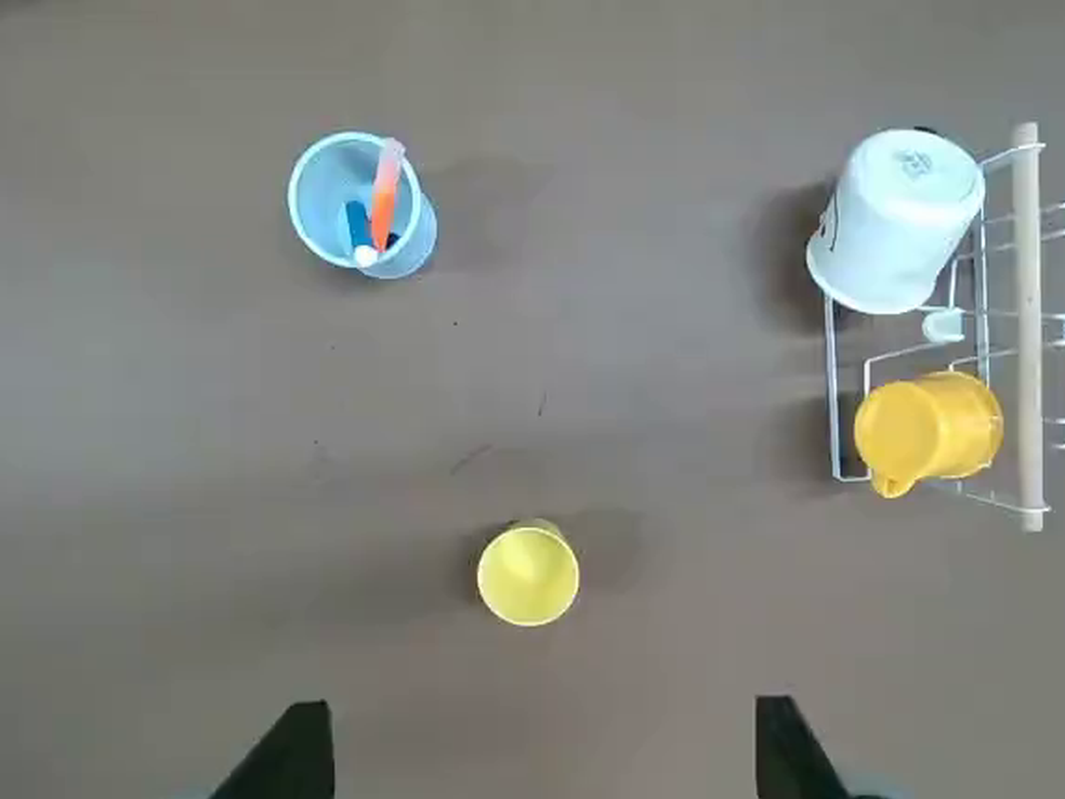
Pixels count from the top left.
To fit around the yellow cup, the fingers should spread 7.9 cm.
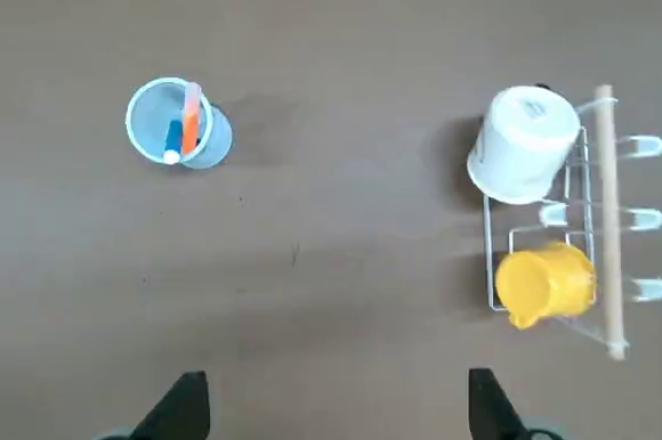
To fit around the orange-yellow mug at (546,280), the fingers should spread 6.6 cm.
